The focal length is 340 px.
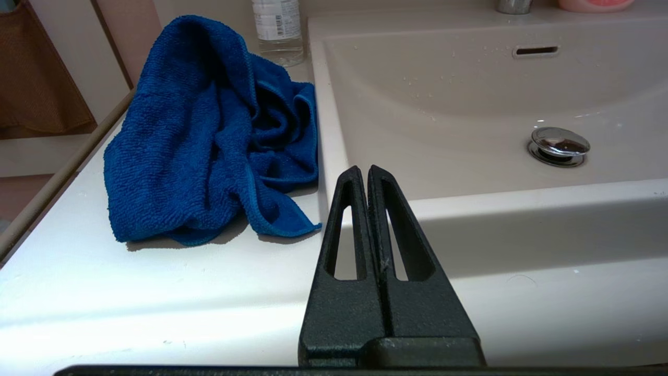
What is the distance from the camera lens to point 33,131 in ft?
1.92

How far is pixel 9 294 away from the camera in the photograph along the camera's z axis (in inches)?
8.09

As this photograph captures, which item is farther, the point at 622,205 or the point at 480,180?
the point at 480,180

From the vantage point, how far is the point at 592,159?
399 mm

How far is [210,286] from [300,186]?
106 mm

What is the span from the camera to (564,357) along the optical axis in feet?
0.57

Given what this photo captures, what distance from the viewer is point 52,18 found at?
48.2 cm

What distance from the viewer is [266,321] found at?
0.602 ft

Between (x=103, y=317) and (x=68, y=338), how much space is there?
1.7 cm

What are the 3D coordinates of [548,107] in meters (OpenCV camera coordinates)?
(0.302, -0.120, 0.476)

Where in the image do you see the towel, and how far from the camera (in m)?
(203,135), 0.250 m

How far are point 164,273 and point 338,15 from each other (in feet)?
1.51

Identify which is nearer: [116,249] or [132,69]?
[116,249]

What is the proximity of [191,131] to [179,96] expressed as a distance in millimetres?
27

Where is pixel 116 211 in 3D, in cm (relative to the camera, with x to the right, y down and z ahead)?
(-13.8, 1.2, 21.2)

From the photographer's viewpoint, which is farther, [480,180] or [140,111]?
[480,180]

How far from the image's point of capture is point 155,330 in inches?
7.15

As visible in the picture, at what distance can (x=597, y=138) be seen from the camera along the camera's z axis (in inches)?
16.81
